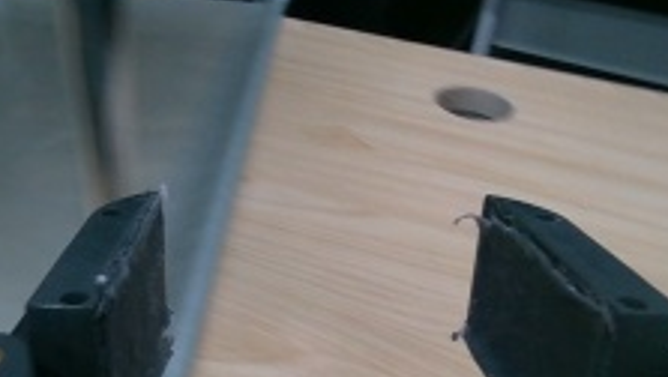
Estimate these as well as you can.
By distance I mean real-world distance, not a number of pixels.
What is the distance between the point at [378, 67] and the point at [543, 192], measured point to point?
16.8 centimetres
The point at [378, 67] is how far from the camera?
47.1 centimetres
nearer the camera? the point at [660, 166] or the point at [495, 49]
The point at [660, 166]
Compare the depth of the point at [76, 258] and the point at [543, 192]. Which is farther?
The point at [543, 192]
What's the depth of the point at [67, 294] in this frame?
6.9 centimetres
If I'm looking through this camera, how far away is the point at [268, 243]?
28.7 centimetres
